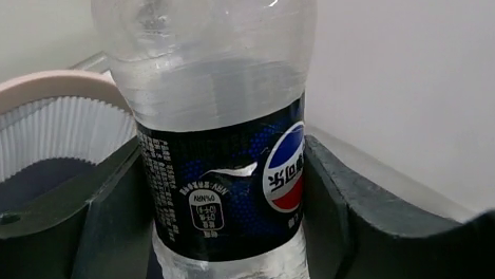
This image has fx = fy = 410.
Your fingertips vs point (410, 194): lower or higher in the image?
higher
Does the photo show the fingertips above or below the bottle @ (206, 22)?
below
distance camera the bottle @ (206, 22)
95 mm
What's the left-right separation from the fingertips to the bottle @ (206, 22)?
3 mm left
